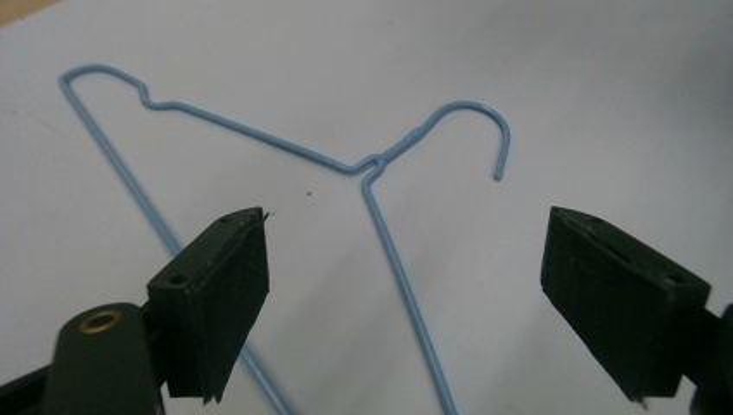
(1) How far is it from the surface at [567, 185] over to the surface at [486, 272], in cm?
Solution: roughly 7.5 centimetres
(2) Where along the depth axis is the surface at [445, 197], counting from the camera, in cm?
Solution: roughly 20.9 centimetres
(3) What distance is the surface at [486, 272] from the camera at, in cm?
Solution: roughly 18.6 centimetres
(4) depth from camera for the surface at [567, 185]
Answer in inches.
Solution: roughly 8.4 inches
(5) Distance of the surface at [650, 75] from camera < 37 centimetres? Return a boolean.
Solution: true
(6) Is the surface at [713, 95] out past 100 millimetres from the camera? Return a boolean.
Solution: true
